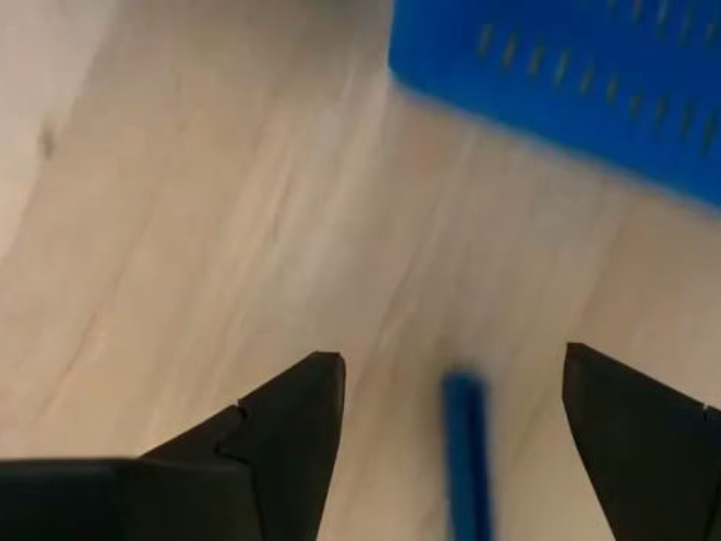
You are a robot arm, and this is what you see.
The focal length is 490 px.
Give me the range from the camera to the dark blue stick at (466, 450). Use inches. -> 4.9 inches
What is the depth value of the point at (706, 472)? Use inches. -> 2.3 inches
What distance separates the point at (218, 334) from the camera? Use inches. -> 5.0 inches
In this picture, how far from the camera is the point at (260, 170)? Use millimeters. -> 127 millimeters
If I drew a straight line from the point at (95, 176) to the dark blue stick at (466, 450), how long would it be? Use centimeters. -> 11.8 centimeters
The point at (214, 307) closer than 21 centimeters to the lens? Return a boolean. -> true
